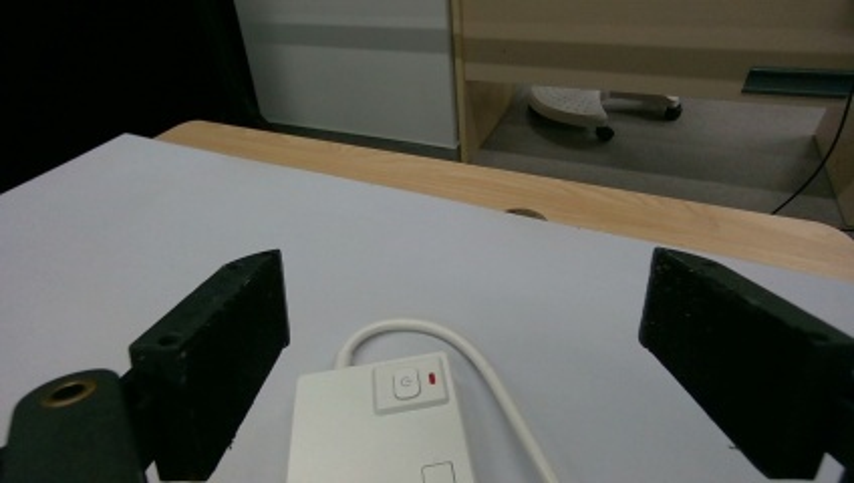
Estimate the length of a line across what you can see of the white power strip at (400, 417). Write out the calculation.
Physical size ≈ 8.5 cm
Endpoints: (295, 417), (460, 417)
Size in pixels = 460 − 295 = 165 px
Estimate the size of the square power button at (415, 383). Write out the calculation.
Physical size ≈ 3.7 cm
Endpoints: (376, 390), (446, 378)
Size in pixels = √((446 − 376)² + (390 − 378)²) = 71 px
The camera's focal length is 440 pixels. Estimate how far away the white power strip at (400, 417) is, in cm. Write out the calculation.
Depth = focal length × physical size ÷ size in pixels = 440 × 8.5 ÷ 165 = 22.7 cm
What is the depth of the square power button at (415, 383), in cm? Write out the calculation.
Depth = focal length × physical size ÷ size in pixels = 440 × 3.7 ÷ 71 = 22.9 cm
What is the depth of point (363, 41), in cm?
153.7
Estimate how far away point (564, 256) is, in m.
0.34
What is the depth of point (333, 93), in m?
1.72
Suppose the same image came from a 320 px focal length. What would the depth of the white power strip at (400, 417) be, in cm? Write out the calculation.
Depth = focal length × physical size ÷ size in pixels = 320 × 8.5 ÷ 165 = 16.5 cm
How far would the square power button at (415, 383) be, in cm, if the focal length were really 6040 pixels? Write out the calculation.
Depth = focal length × physical size ÷ size in pixels = 6040 × 3.7 ÷ 71 = 314.8 cm
